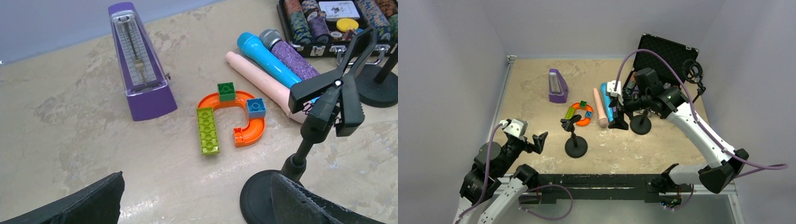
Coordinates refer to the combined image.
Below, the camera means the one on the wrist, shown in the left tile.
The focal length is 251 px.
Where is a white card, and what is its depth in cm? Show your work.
Location: (338, 8)
Opposite edges: (323, 11), (357, 10)
Size in pixels = sqrt((357 - 323)^2 + (11 - 10)^2) = 34 px
Real size ≈ 8.9 cm
Distance = focal length * real size / size in pixels = 251 * 8.9 / 34 = 65.7 cm
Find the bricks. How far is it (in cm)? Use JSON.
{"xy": [226, 92], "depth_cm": 48.5}
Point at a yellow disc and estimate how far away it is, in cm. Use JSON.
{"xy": [347, 24], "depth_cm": 60.7}
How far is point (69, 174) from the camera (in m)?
0.445
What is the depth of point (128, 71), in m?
0.427
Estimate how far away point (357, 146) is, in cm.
45.4
